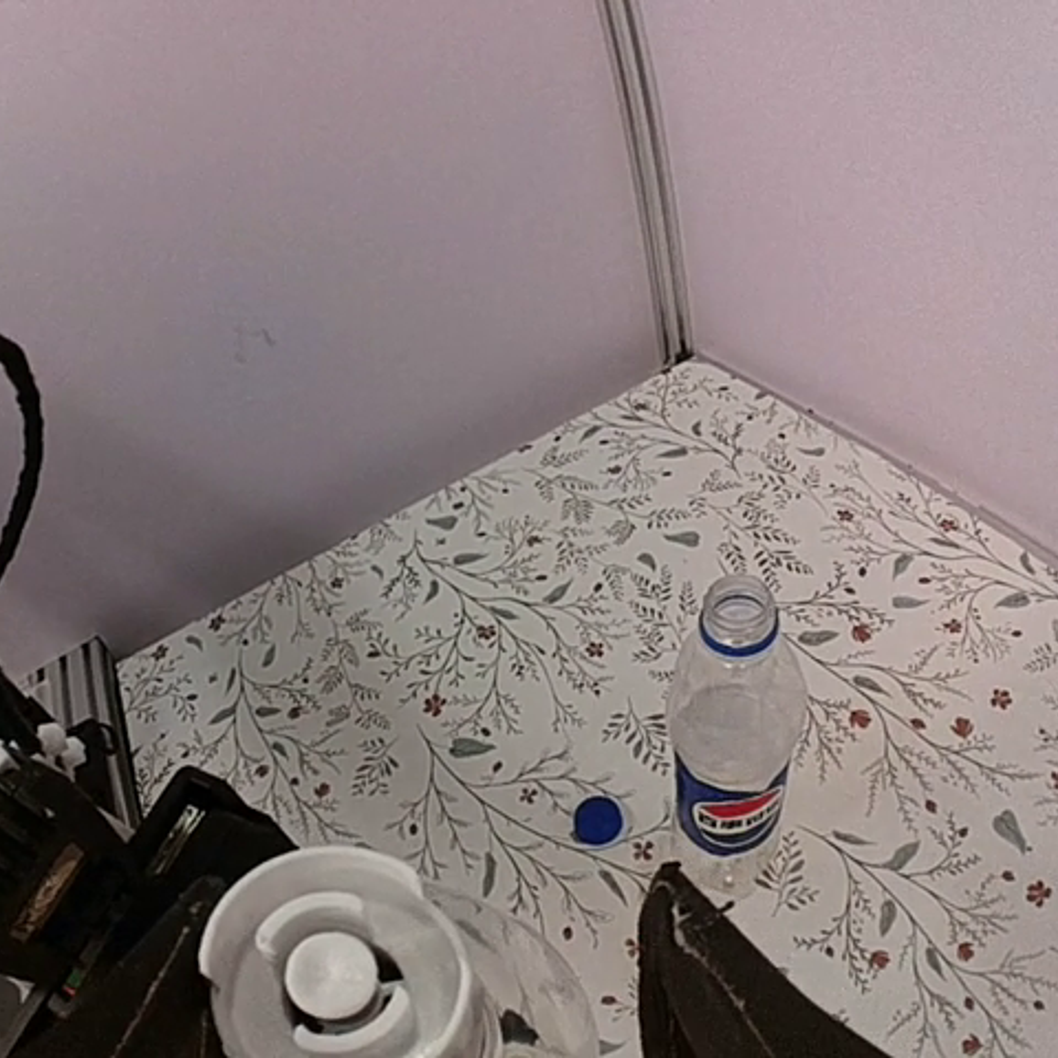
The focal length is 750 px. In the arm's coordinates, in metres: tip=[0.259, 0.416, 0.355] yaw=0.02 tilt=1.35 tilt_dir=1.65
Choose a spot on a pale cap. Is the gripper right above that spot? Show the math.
Pale cap: at (340, 970)
Spot straight below the gripper: (436, 909)
Error right in the image ≈ -0.005 m
Error up in the image ≈ -0.015 m
Image right, in the arm's axes = (cos(yaw), sin(yaw)) = (cos(0.02), sin(0.02)) = (1.000, 0.020)
Image up, in the arm's axes = (-sin(yaw), cos(yaw)) = (-0.020, 1.000)
Move = error right * image right + error up * image up = -0.005 * (1.000, 0.020) + (-0.015) * (-0.020, 1.000) = (-0.005, -0.015) m
New position = tip + move = (0.259, 0.416) + (-0.005, -0.015) = (0.254, 0.401) m
Length of the move = sqrt((-0.005)^2 + (-0.015)^2) = 0.016 m
Lined up (within 0.02 m)? 0.016 < 0.02, so yes
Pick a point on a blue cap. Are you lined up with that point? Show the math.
Blue cap: at (600, 821)
Spot straight below the gripper: (436, 909)
Error right in the image ≈ 0.016 m
Error up in the image ≈ 0.185 m
Image right, in the arm's axes = (cos(yaw), sin(yaw)) = (cos(0.02), sin(0.02)) = (1.000, 0.020)
Image up, in the arm's axes = (-sin(yaw), cos(yaw)) = (-0.020, 1.000)
Move = error right * image right + error up * image up = 0.016 * (1.000, 0.020) + 0.185 * (-0.020, 1.000) = (0.012, 0.185) m
New position = tip + move = (0.259, 0.416) + (0.012, 0.185) = (0.271, 0.601) m
Length of the move = sqrt(0.012^2 + 0.185^2) = 0.185 m
Lined up (within 0.02 m)? 0.185 >= 0.02, so no
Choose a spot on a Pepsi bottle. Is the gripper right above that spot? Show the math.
Pepsi bottle: at (732, 739)
Spot straight below the gripper: (436, 909)
Error right in the image ≈ 0.078 m
Error up in the image ≈ 0.120 m
Image right, in the arm's axes = (cos(yaw), sin(yaw)) = (cos(0.02), sin(0.02)) = (1.000, 0.020)
Image up, in the arm's axes = (-sin(yaw), cos(yaw)) = (-0.020, 1.000)
Move = error right * image right + error up * image up = 0.078 * (1.000, 0.020) + 0.120 * (-0.020, 1.000) = (0.076, 0.122) m
New position = tip + move = (0.259, 0.416) + (0.076, 0.122) = (0.335, 0.538) m
Length of the move = sqrt(0.076^2 + 0.122^2) = 0.144 m
Lined up (within 0.02 m)? 0.144 >= 0.02, so no
